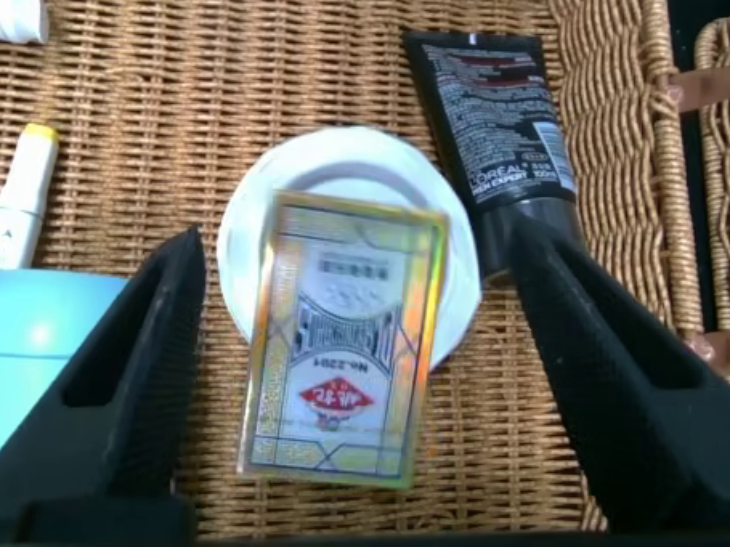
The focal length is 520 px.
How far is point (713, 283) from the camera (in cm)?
28.0
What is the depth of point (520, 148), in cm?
21.7
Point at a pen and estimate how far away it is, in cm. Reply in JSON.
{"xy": [15, 194], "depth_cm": 19.9}
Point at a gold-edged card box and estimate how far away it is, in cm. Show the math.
Location: (340, 347)
Endpoints: (329, 481), (360, 201)
Apparent size = sqrt((360 - 329)**2 + (481 - 201)**2) = 282 px
Real size ~ 9.5 cm
Distance = focal length * real size / apparent size = 520 * 9.5 / 282 = 17.5 cm
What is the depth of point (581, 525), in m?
0.237
